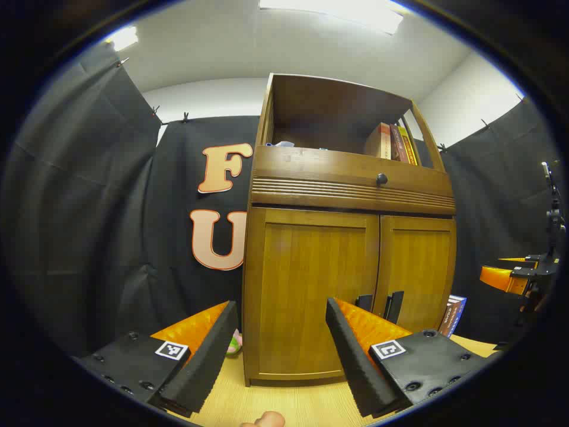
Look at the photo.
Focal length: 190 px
Work out how far the spot at pixel (159, 207) is from the camera's viewpoint.

Estimated at 83.9 cm.

Please tell me the depth of the spot at pixel (216, 117) as seen from the camera.

Somewhere near 111.6 cm.

What's the as-the-crow-flies distance from the spot at pixel (267, 346) to the spot at pixel (208, 88)?

Close to 200.0 cm.

Any idea how far the spot at pixel (216, 117) is from the spot at pixel (159, 207)?

roughly 80.3 cm

Find the depth of the spot at pixel (265, 279).

That's 35.3 cm.

Distance from the spot at pixel (340, 209) to the spot at pixel (265, 279)?

Around 22.4 cm, point to point.

Looking at this photo, what's the depth of the spot at pixel (332, 118)?

Estimated at 80.4 cm.

